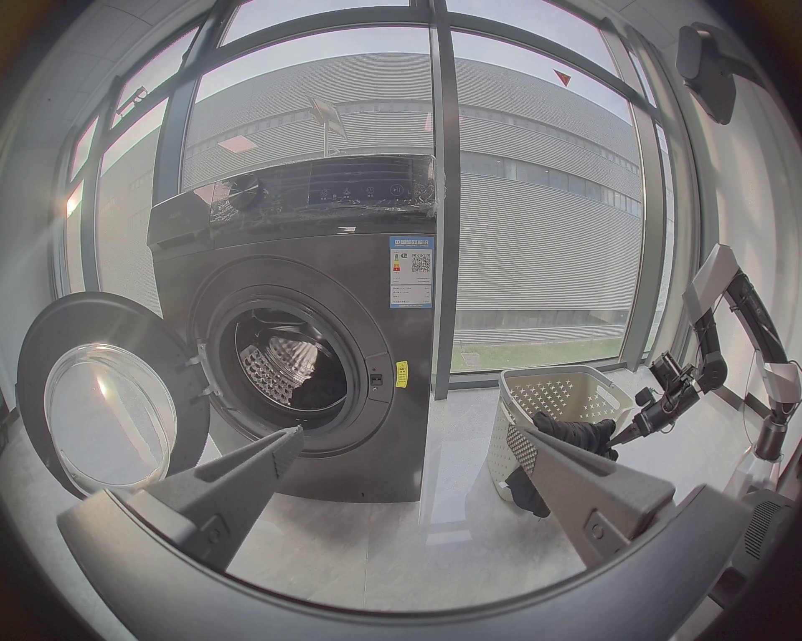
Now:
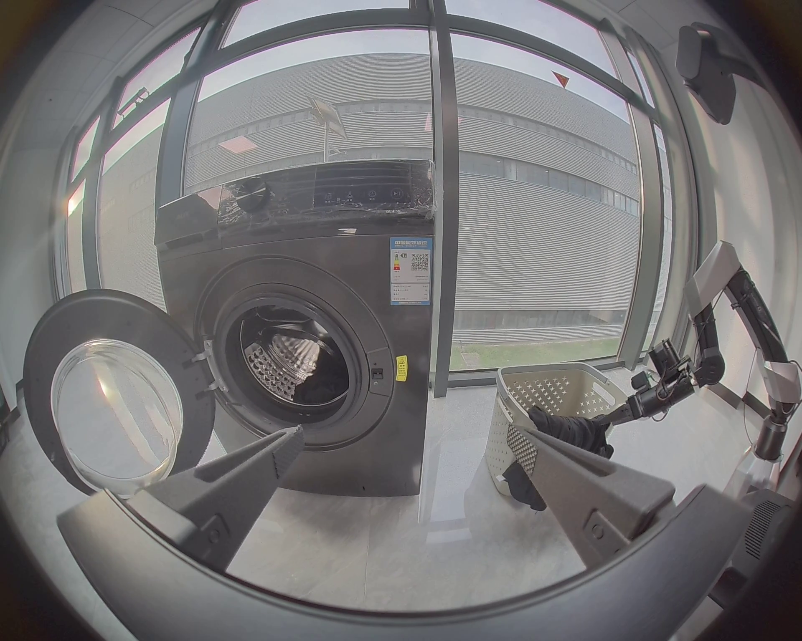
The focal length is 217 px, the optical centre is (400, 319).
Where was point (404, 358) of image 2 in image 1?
[404, 364]
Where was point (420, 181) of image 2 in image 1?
[421, 177]
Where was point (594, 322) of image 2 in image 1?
[594, 322]
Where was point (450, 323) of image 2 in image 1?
[451, 323]
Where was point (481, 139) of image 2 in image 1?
[482, 139]
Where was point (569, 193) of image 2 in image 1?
[571, 193]
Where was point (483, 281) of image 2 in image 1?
[483, 281]
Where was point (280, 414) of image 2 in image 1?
[276, 420]
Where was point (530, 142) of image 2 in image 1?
[531, 142]
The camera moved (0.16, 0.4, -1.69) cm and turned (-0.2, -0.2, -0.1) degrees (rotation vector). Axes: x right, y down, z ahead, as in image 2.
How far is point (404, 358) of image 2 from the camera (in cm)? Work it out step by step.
Match in image 1: (404, 364)
Lens distortion: small
Without the rotation = (404, 364) rotated by (0.2, 0.2, 0.1) degrees = (405, 363)
Disparity in y = 363 - 358 = 5 px, too small to triangulate
Depth by eye ≈ 39.3 cm
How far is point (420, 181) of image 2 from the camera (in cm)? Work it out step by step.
Match in image 1: (421, 177)
Lens distortion: too large to triangulate
Depth by eye ≈ 29.8 cm
